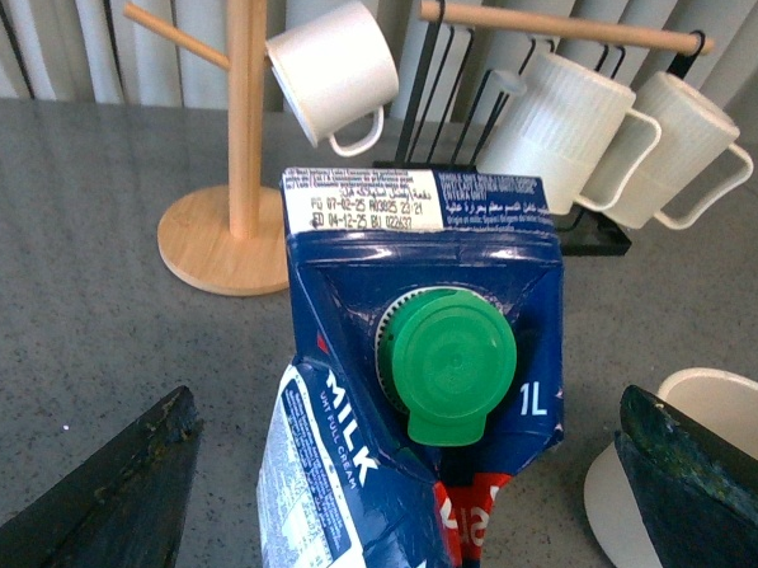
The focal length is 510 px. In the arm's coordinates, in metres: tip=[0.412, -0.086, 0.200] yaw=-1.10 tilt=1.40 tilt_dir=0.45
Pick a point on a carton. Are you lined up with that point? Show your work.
Carton: at (424, 305)
Going straight down, the gripper lands at: (395, 403)
Error right in the image ≈ 0.003 m
Error up in the image ≈ 0.015 m
Image right, in the arm's axes = (cos(yaw), sin(yaw)) = (cos(-1.10), sin(-1.10)) = (0.454, -0.891)
Image up, in the arm's axes = (-sin(yaw), cos(yaw)) = (0.891, 0.454)
Move = error right · image right + error up · image up = 0.003 · (0.454, -0.891) + 0.015 · (0.891, 0.454) = (0.015, 0.004) m
Goal = tip + move = (0.412, -0.086) + (0.015, 0.004) = (0.427, -0.082) m
Distance to move = √(0.015² + 0.004²) = 0.016 m
Lined up (within 0.02 m)? 0.016 < 0.02, so yes
